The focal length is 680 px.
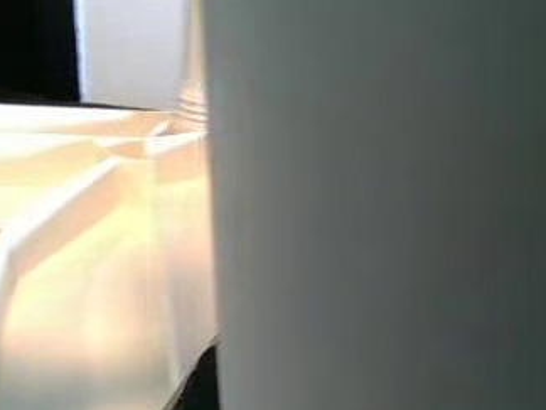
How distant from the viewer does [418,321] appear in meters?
0.05

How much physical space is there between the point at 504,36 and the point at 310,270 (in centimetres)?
2.3

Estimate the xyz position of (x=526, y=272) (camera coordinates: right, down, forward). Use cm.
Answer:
(1.9, 0.5, 4.8)

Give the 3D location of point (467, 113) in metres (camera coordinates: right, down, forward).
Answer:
(0.014, -0.006, 0.047)

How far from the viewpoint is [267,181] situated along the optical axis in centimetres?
5.5

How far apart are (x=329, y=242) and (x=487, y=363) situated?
0.051ft

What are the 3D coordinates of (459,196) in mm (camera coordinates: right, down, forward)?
(14, -1, 49)

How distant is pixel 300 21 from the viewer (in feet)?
0.16

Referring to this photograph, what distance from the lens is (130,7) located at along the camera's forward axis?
55.5 cm

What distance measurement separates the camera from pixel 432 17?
0.154 feet

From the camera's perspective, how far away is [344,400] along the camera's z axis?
0.183 ft

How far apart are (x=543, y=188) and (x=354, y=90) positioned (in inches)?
0.60

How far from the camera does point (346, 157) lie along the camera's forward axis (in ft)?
0.17

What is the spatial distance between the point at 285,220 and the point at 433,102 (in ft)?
0.05

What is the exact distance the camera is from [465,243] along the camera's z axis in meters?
0.05

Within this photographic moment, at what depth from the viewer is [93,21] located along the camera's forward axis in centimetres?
56.7
